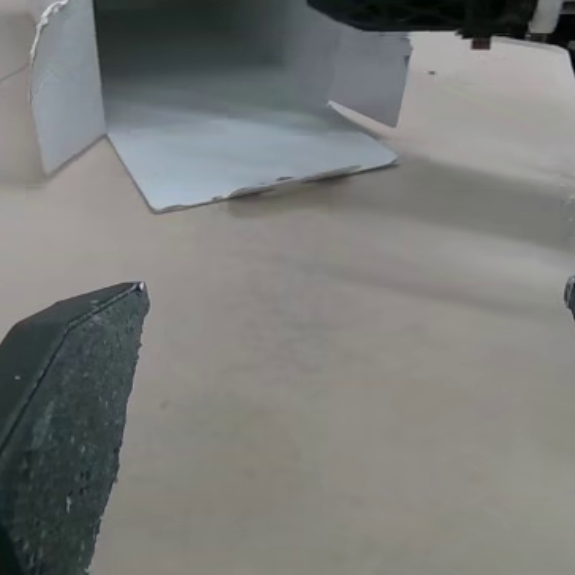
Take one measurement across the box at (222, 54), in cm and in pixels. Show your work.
True span ≈ 20.3 cm
Edge pixels: (32, 54), (408, 54)
Span in pixels = 408 − 32 = 376 px
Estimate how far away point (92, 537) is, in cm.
7.5
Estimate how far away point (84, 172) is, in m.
0.316
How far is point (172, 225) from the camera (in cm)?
28.8
